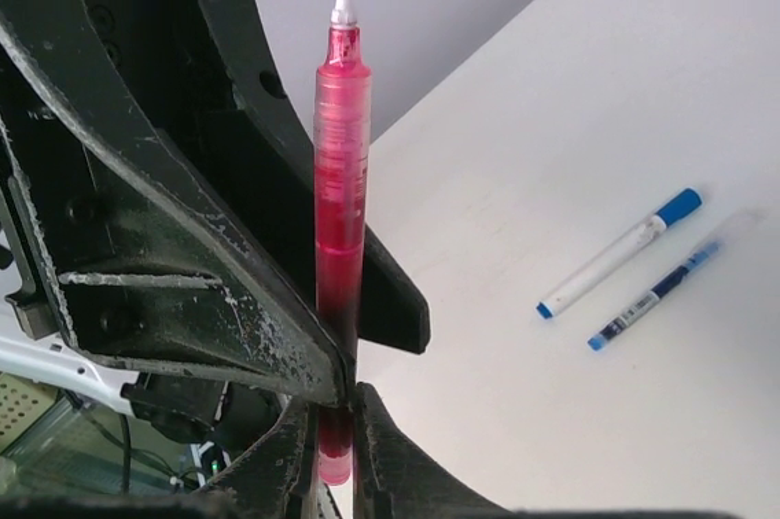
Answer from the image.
(1) i need the depth for the pen at pixel column 739, row 223
Give it in centimeters.
Solution: 38.4 cm
